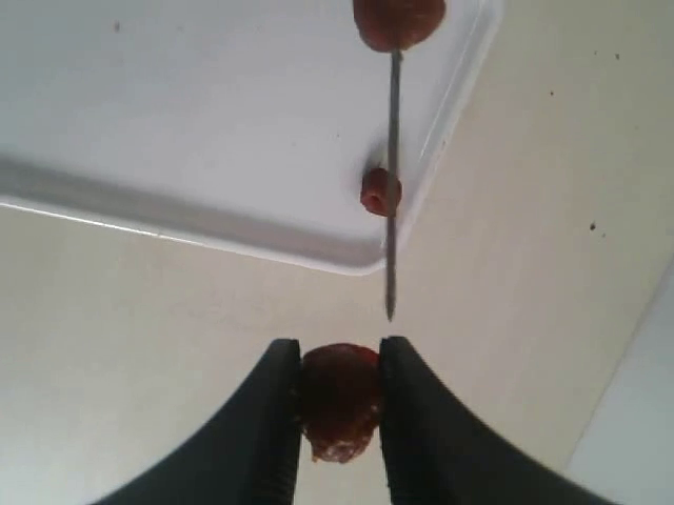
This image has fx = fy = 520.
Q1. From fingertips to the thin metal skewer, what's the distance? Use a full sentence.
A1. Measured from the fingertips, the thin metal skewer is 8.9 inches away.

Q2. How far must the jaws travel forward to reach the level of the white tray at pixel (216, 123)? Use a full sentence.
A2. Along where the gripper points, the separation between its tips and the white tray is 6.6 inches.

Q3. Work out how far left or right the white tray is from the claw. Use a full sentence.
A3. Measured left/right from the fingertips, the white tray sits 2.4 inches to the left.

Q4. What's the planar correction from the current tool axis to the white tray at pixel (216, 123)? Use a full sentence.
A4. The sideways and vertical offset from the gripper's axis to the white tray at pixel (216, 123) is 2.4 inches to the left and 1.3 inches up.

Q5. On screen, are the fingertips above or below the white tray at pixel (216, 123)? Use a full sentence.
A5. In the photo, the fingertips are below the white tray at pixel (216, 123).

